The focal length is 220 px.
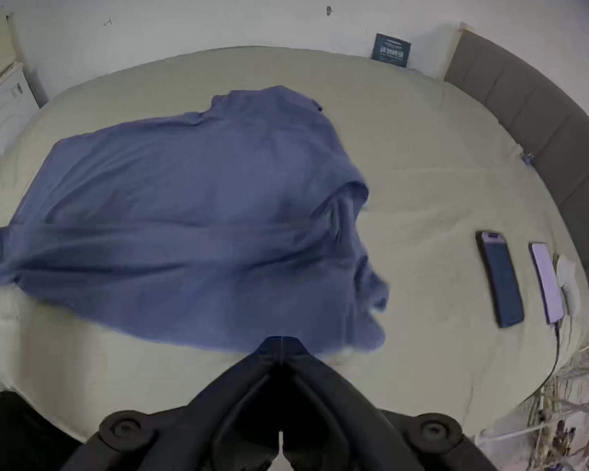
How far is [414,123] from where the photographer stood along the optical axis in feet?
1.311

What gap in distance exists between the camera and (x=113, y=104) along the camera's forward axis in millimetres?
398

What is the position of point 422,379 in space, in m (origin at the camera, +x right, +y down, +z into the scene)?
(0.133, 0.147, 0.175)

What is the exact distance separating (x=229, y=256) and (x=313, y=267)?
0.086 m

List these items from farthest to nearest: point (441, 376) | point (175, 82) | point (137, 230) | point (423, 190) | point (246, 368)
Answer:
point (175, 82) → point (423, 190) → point (137, 230) → point (441, 376) → point (246, 368)

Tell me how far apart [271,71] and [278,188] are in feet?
1.453

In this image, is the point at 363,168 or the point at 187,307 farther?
the point at 363,168

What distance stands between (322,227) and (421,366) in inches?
7.34

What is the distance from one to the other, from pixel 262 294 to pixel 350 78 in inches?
24.08

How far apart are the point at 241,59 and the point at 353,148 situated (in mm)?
557

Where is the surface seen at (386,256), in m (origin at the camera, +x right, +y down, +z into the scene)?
(0.105, 0.024, 0.242)

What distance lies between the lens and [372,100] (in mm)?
436

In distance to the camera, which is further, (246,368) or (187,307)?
(187,307)

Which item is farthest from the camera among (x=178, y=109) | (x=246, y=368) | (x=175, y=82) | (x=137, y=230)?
(x=175, y=82)

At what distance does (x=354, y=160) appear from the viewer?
31.5 centimetres

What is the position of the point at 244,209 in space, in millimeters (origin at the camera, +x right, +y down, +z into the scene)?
(-58, -30, 256)

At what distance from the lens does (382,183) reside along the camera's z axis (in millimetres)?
297

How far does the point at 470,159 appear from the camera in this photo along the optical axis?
0.361 metres

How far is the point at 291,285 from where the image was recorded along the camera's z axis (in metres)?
0.207

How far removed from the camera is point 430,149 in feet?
1.170

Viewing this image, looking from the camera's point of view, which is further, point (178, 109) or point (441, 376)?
point (178, 109)

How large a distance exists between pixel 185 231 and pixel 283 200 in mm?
121

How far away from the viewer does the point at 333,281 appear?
0.207 metres
